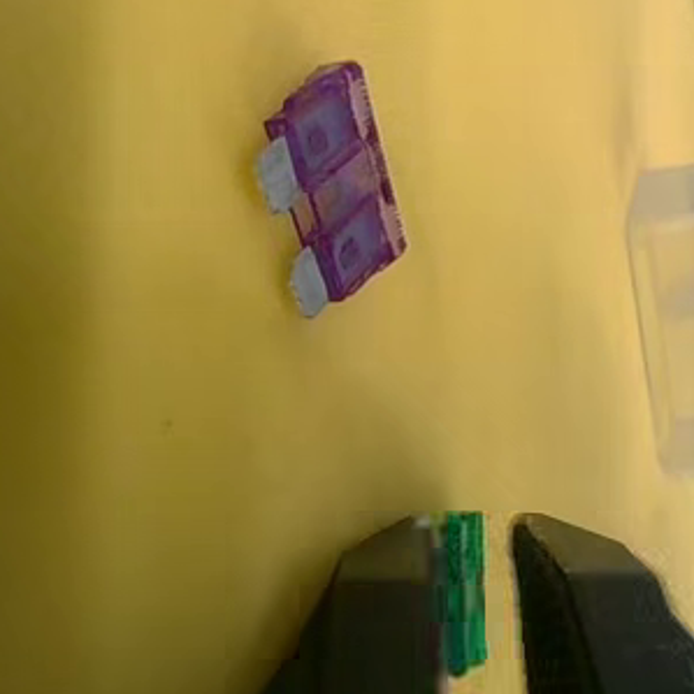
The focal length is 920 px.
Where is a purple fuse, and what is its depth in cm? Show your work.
Position in the image: (319, 170)
Endpoints: (301, 89), (353, 292)
Size in the image = √((353 - 301)² + (292 - 89)²) = 210 px
Real size ≈ 2.0 cm
Distance from the camera = focal length × real size / size in the image = 920 × 2.0 / 210 = 8.8 cm
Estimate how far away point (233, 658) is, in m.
0.078
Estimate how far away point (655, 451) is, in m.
0.296
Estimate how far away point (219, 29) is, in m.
0.082
